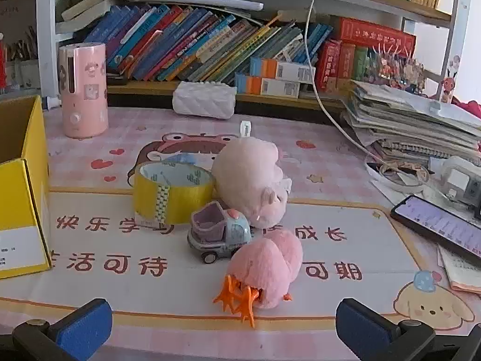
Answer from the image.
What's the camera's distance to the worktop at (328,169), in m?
0.543 metres
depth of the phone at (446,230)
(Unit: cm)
39.1 centimetres
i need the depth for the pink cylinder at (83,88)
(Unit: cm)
52.2 centimetres
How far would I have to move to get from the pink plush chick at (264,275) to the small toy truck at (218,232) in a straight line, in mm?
80 millimetres
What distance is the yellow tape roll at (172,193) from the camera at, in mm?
349 millimetres
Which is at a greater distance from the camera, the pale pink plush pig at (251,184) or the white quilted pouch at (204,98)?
the white quilted pouch
